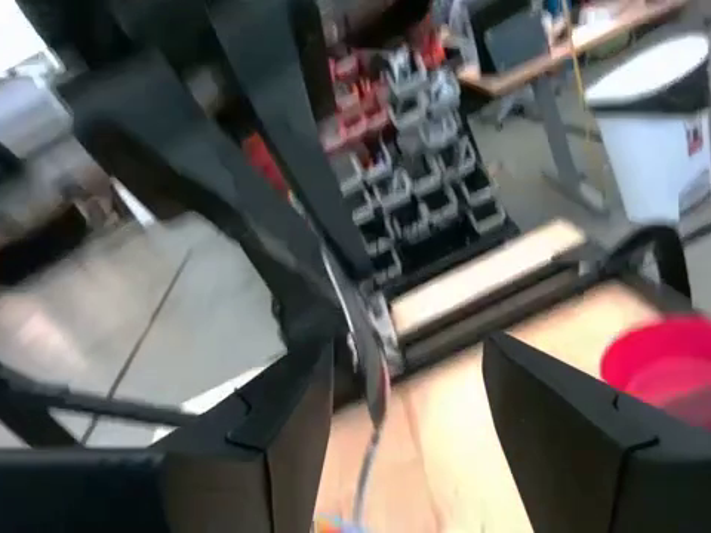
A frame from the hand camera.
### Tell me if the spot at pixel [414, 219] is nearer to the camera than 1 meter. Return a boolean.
False

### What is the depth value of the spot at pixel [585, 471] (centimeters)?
About 6.5 centimeters.

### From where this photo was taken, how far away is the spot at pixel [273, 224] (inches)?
About 4.8 inches.

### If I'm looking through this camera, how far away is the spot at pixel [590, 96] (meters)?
About 1.869 meters.

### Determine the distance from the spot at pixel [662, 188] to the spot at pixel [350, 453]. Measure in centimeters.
About 190.9 centimeters.

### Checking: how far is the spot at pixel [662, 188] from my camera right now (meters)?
About 1.902 meters.

